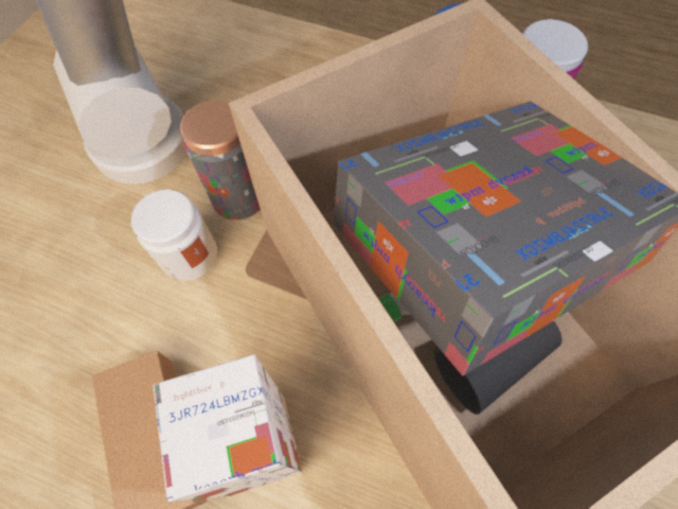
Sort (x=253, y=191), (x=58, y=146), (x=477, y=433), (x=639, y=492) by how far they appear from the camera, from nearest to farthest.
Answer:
(x=639, y=492) < (x=477, y=433) < (x=253, y=191) < (x=58, y=146)

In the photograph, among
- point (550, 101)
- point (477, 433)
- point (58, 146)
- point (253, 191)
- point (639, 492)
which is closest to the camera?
point (639, 492)

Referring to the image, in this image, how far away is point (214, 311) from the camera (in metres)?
0.54

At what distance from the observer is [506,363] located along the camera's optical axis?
43.6cm

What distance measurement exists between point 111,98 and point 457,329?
0.44m

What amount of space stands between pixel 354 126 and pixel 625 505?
1.230 ft

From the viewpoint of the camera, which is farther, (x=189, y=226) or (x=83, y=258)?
(x=83, y=258)

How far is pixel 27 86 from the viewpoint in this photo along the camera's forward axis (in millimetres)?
697

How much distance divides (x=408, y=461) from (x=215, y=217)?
0.36m

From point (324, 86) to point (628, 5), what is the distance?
2.06 meters

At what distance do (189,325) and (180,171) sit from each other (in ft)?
0.72

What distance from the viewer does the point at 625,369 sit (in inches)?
19.12

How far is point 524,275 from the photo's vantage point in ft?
0.90

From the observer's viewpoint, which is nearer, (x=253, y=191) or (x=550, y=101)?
(x=550, y=101)

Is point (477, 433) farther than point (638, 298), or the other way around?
point (477, 433)

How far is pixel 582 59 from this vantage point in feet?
1.76

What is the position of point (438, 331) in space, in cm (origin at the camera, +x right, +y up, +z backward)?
(6.5, -5.0, -30.3)

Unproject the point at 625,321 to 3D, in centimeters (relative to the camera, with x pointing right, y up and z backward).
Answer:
(27.9, -6.5, -45.2)

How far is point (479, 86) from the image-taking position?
1.576ft

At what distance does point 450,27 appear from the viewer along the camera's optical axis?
1.416ft

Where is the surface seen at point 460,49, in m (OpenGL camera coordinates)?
(0.121, 0.205, -0.466)

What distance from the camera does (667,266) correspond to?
1.242ft

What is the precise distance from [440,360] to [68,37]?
1.612 feet
